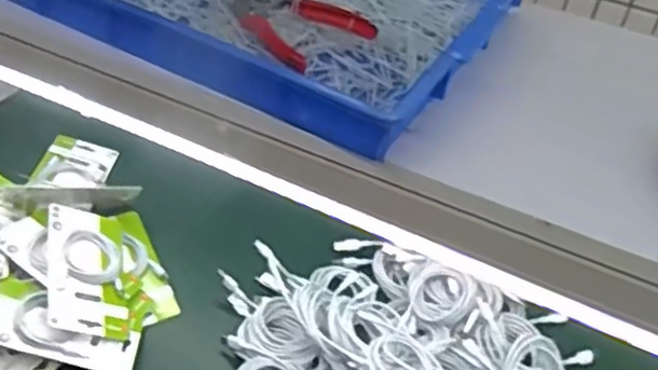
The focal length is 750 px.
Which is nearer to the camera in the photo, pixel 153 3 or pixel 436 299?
pixel 153 3

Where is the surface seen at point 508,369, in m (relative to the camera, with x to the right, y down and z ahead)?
(0.192, 0.200, 0.871)

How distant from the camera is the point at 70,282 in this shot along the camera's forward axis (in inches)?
33.54

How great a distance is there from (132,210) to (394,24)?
1.792 ft

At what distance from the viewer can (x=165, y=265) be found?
989mm

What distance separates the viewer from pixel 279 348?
0.90 meters

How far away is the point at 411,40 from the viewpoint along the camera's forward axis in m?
0.62

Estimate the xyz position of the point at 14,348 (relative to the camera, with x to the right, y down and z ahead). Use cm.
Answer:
(-34.9, 18.3, 80.7)

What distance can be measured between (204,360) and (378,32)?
0.46m

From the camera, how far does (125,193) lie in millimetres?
1002

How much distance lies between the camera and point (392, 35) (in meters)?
0.62

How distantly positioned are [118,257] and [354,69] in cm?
47.7

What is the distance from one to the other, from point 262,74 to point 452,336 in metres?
0.49

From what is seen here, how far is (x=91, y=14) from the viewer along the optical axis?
565 millimetres

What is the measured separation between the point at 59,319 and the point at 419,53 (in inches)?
19.78

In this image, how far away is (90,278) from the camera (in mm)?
870

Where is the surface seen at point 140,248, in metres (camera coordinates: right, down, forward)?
(-0.251, 0.085, 0.981)

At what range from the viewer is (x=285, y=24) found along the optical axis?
61.2 centimetres

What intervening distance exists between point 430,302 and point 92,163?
1.732 ft
